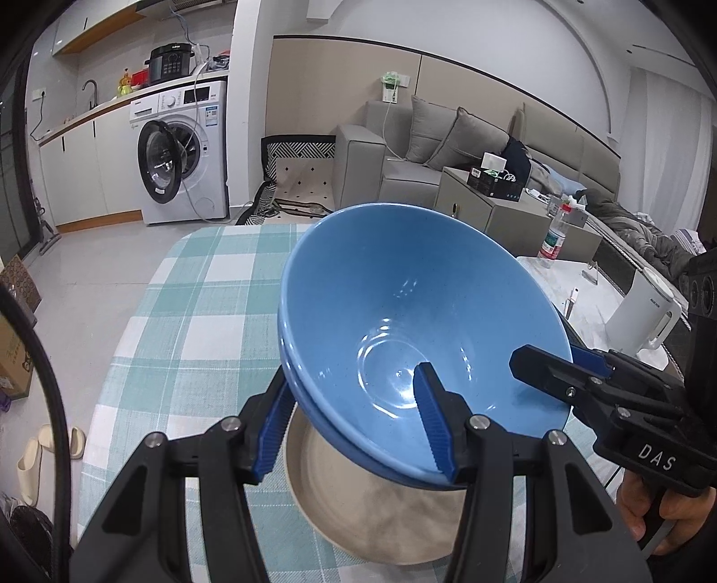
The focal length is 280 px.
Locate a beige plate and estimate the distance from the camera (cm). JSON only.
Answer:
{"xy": [377, 507], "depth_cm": 17.3}

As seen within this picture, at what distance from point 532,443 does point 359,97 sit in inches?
81.08

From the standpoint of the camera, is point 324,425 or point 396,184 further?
point 396,184

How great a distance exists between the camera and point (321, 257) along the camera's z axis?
145 mm

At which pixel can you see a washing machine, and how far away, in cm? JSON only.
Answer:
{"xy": [179, 157], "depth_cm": 98.4}

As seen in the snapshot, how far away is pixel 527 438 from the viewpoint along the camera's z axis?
0.224ft

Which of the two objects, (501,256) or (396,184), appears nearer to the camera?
(501,256)

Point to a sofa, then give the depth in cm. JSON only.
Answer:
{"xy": [421, 157], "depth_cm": 158.6}

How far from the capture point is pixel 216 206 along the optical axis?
4.573 feet

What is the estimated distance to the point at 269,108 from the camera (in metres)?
1.523

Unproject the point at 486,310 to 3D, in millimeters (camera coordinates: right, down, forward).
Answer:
(94, 9, 183)

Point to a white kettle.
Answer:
[641, 319]

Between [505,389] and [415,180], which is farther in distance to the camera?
[415,180]

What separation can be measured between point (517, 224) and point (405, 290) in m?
0.809

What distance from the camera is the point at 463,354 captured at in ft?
0.605

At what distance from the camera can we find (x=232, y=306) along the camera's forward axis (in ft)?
1.127

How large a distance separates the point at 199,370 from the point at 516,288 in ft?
1.027

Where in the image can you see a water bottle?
(554, 242)

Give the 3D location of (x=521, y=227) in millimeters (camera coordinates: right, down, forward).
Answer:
(560, -238, 792)

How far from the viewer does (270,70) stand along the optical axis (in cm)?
132.6

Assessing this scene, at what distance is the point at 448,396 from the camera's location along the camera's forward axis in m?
0.091

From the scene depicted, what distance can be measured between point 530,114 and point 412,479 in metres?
2.565
